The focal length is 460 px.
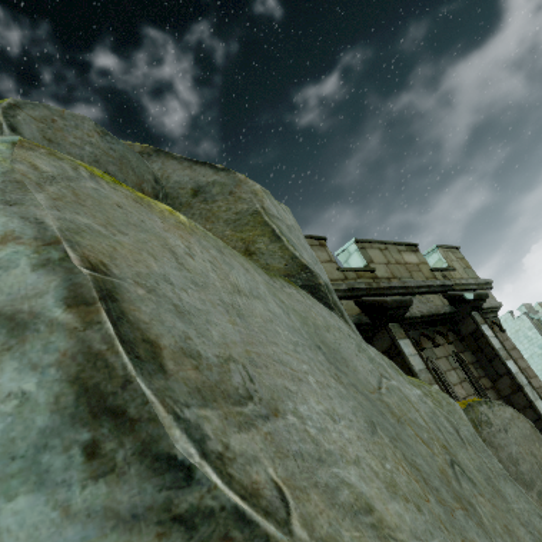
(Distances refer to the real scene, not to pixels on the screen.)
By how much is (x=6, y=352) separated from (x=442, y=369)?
8620 millimetres

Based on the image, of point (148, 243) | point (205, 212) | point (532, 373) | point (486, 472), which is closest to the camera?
point (148, 243)

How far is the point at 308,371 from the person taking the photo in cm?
189

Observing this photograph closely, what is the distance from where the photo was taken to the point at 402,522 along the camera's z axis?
1412mm

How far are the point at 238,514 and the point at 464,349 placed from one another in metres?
9.55

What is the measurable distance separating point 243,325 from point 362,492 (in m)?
0.72

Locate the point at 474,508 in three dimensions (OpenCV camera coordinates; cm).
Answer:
(105, 123, 220)

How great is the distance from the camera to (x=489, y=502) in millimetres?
2447

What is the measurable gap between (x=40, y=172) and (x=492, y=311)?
1148 centimetres

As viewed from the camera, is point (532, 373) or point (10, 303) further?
point (532, 373)

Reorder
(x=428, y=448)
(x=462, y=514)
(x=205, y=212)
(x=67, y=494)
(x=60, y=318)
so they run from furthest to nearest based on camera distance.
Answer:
(x=205, y=212)
(x=428, y=448)
(x=462, y=514)
(x=60, y=318)
(x=67, y=494)

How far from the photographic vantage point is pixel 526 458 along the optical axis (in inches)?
204

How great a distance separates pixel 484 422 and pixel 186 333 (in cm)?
512

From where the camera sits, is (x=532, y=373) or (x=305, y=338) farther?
(x=532, y=373)

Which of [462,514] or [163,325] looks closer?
[163,325]

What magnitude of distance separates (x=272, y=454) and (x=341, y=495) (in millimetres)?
268

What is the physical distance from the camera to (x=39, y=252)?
4.21 feet

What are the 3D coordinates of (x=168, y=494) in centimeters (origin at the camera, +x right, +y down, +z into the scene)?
(-22, 48, 99)

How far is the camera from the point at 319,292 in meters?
3.37

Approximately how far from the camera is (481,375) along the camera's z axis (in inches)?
360

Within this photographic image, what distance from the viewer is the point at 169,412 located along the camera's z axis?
109 centimetres

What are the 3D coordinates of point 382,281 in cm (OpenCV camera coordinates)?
(230, 22, 914)

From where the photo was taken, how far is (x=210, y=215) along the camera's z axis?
4225mm
